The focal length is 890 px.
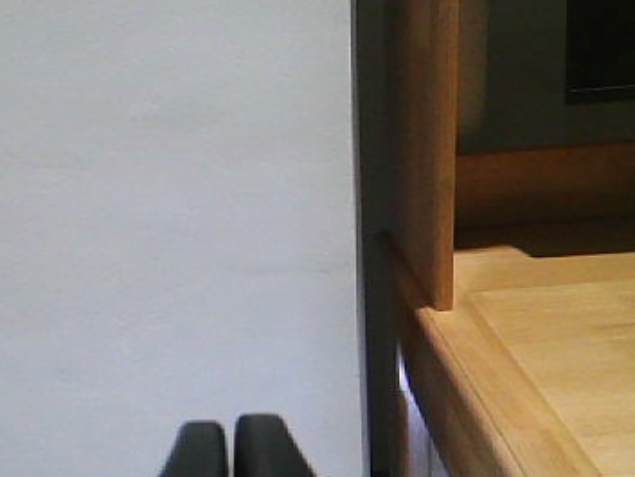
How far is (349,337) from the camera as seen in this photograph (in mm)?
792

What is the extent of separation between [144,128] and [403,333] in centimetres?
33.0

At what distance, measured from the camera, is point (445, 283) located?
0.784 m

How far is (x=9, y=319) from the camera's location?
0.762 meters

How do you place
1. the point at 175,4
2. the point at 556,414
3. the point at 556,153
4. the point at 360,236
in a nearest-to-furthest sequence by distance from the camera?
the point at 556,414 < the point at 175,4 < the point at 360,236 < the point at 556,153

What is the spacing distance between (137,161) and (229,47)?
11.9 cm

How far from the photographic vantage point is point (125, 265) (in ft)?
2.486

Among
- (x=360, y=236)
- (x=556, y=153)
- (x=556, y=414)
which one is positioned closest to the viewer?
(x=556, y=414)

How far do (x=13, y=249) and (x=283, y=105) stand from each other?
0.260 metres

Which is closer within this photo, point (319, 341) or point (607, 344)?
point (607, 344)

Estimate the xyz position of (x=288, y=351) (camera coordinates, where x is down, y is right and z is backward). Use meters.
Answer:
(0.101, -0.025, -0.796)

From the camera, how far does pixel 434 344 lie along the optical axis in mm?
744

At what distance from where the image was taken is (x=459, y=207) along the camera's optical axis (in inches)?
39.64

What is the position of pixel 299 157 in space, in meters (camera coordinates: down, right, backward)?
(-0.067, -0.015, -0.740)

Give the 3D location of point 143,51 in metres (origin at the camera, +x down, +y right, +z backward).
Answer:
(-0.149, -0.138, -0.702)

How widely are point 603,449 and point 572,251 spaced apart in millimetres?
385

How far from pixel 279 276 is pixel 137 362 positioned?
15.1 cm

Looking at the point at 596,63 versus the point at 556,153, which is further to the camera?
the point at 556,153

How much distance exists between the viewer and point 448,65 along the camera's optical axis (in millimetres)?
733

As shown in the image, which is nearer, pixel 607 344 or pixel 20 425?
pixel 607 344

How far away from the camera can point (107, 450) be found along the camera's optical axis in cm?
81.2

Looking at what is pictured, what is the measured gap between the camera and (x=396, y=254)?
93.6 centimetres

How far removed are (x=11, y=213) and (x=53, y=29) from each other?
15.7 cm
